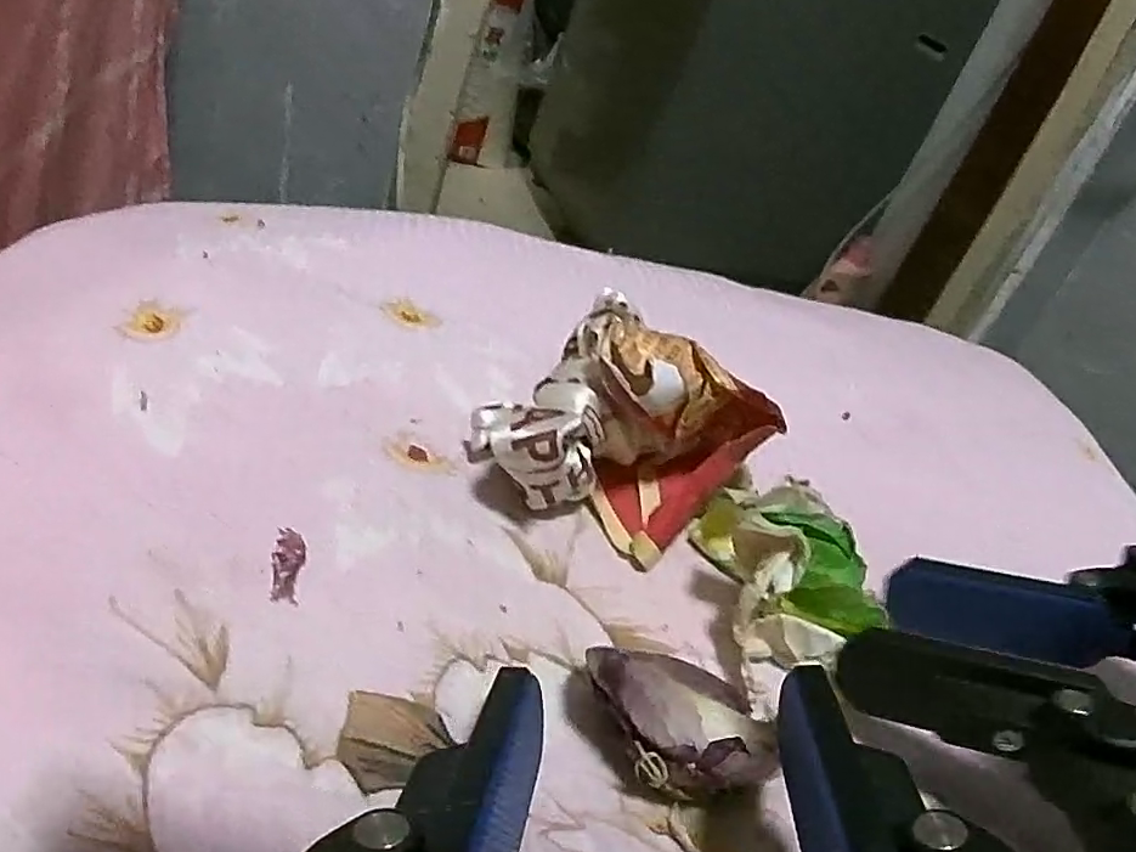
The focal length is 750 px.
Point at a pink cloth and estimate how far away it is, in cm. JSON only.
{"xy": [17, 636], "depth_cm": 8.9}
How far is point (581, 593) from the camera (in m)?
0.155
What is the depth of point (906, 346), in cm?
29.9
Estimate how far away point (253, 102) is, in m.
0.469
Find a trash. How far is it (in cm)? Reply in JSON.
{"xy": [638, 428], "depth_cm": 15.9}
